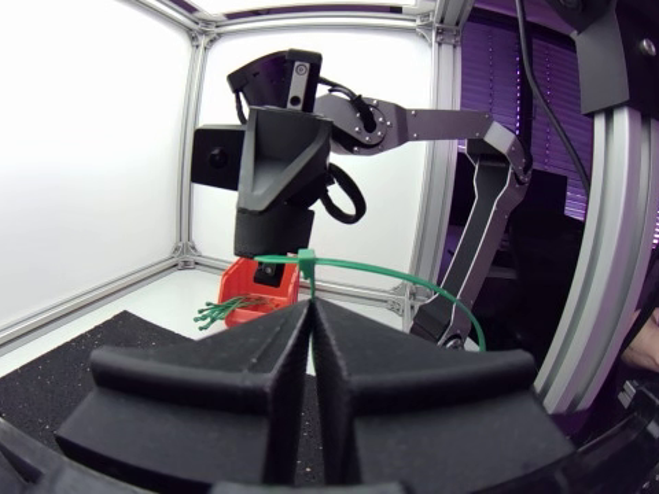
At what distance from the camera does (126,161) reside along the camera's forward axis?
653 mm

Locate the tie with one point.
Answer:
(357,268)

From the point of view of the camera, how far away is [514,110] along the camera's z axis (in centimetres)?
208.0

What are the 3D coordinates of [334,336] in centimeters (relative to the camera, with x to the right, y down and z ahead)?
(0.1, 2.0, 6.7)

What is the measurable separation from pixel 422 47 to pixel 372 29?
143 mm

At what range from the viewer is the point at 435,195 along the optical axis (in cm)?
72.8

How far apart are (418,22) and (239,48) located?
20.63 inches

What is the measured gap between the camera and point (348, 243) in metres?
0.845

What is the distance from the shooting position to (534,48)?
1831mm

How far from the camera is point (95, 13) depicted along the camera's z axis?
0.386 m

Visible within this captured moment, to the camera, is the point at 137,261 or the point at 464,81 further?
the point at 464,81

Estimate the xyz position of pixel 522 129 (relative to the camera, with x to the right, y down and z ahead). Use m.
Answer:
(1.598, -0.919, 2.066)

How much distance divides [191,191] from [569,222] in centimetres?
152.0

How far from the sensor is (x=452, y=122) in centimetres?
34.2

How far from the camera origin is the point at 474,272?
382 mm

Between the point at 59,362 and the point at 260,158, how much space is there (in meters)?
0.524

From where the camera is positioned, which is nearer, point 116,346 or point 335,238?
point 116,346

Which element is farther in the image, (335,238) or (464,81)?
(464,81)
